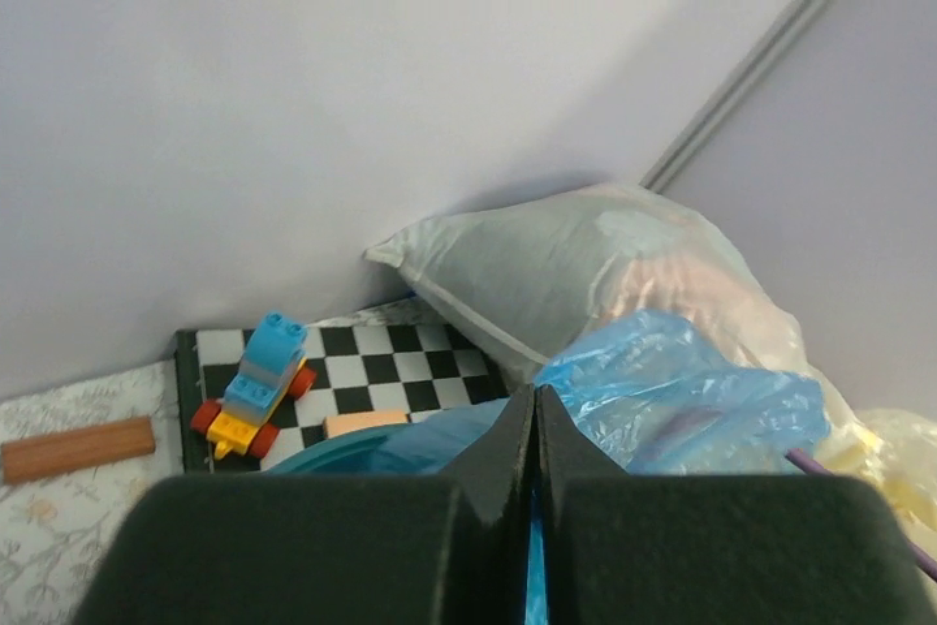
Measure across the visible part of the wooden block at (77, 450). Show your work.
Real span: about 3.3 cm
Opposite edges: (73, 428), (81, 469)
Span in the image = sqrt((81 - 73)^2 + (469 - 428)^2) = 42 px
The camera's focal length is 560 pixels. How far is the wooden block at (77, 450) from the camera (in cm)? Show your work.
Distance from the camera = focal length * real span / span in the image = 560 * 3.3 / 42 = 44.0 cm
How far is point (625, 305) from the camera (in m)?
0.526
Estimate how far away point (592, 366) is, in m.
0.160
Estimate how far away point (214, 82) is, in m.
0.325
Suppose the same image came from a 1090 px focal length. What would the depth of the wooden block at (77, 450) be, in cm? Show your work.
Distance from the camera = focal length * real span / span in the image = 1090 * 3.3 / 42 = 85.6 cm
